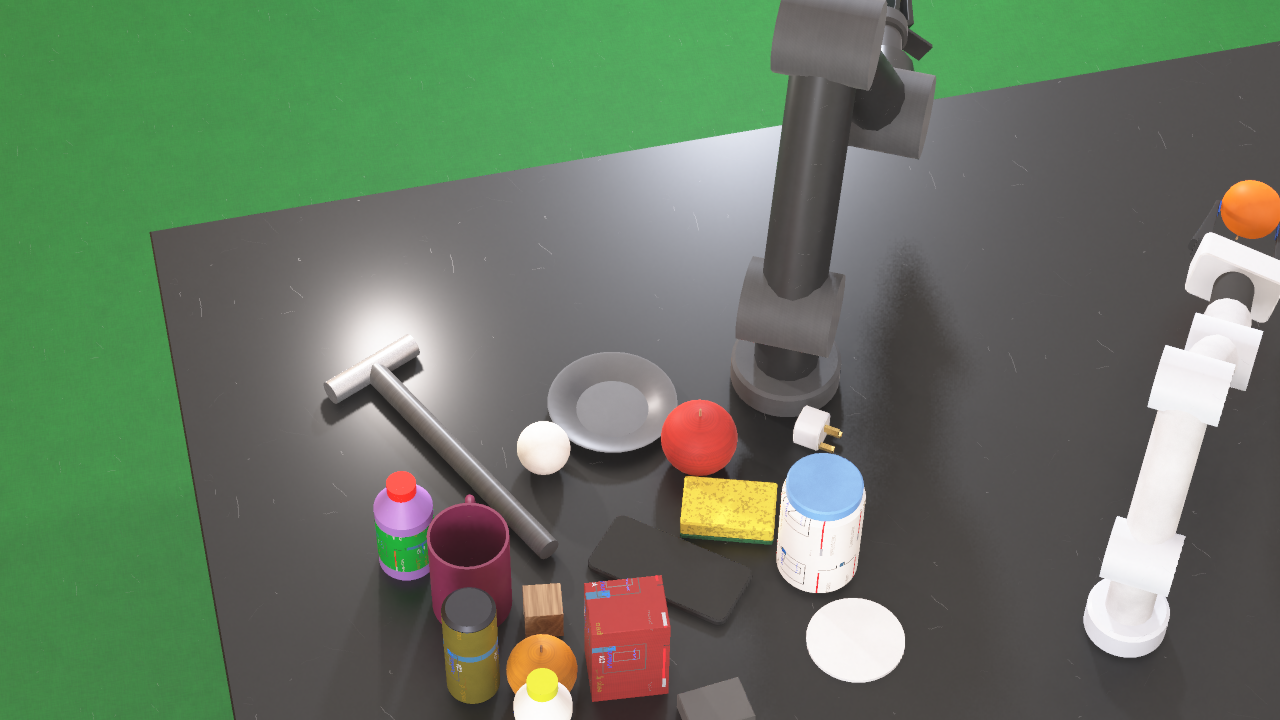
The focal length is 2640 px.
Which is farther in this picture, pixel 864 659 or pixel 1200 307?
pixel 1200 307

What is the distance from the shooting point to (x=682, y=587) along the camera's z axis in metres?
2.71

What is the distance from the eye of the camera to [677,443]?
2.76m

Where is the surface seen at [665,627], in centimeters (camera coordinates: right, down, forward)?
(2.5, 25.8, 254.0)

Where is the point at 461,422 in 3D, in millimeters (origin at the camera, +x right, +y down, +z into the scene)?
(-193, 68, 2852)

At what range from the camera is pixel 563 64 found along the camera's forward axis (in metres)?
4.11

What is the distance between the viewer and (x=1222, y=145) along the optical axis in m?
3.13

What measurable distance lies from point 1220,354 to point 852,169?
25.55 inches

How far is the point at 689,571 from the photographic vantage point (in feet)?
8.92

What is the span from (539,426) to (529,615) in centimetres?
23.0

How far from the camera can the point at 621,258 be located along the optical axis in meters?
3.01

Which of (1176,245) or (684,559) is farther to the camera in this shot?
(1176,245)

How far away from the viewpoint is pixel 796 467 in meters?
2.64

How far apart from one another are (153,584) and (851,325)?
107.2 centimetres

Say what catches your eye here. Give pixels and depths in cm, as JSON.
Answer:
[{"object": "jar", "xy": [820, 523], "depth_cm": 261.9}, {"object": "hammer", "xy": [438, 436], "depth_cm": 280.8}]

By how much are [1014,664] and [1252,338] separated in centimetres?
40.3

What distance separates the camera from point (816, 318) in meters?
2.76

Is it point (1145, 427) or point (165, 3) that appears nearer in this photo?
point (1145, 427)
